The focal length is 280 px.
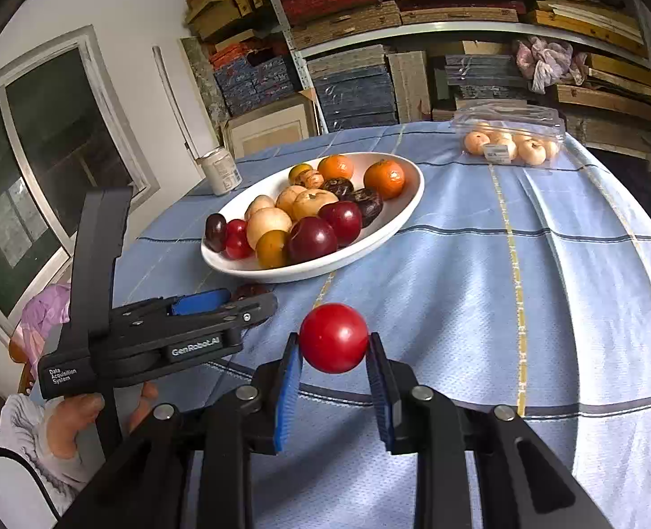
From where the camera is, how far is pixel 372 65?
103.8 cm

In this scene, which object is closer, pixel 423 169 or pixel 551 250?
pixel 551 250

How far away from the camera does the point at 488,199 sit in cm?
25.7

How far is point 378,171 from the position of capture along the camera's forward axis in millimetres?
277

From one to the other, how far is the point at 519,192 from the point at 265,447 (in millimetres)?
332

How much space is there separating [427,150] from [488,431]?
0.43 meters

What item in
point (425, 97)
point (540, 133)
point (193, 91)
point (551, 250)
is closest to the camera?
point (551, 250)

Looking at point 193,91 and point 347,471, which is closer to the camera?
point 347,471

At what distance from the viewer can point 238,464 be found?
4.7 centimetres

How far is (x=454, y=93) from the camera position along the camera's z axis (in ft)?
3.21

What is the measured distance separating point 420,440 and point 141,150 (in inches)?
62.94

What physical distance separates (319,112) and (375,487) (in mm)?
1461

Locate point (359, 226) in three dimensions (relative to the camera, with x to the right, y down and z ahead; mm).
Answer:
(29, -32, 235)

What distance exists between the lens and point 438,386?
13.6 centimetres

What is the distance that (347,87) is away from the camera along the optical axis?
1.16m

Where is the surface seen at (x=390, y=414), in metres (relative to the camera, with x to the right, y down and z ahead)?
(0.018, 0.043, 0.069)

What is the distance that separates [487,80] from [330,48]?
73.9 cm

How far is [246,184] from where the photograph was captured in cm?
52.5

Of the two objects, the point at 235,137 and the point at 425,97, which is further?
the point at 235,137

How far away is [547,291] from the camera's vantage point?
15.3 cm

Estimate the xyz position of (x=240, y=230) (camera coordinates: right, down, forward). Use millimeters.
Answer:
(-93, -38, 289)

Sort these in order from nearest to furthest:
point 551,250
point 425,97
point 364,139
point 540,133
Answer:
point 551,250 < point 540,133 < point 364,139 < point 425,97

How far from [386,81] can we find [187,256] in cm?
121.5
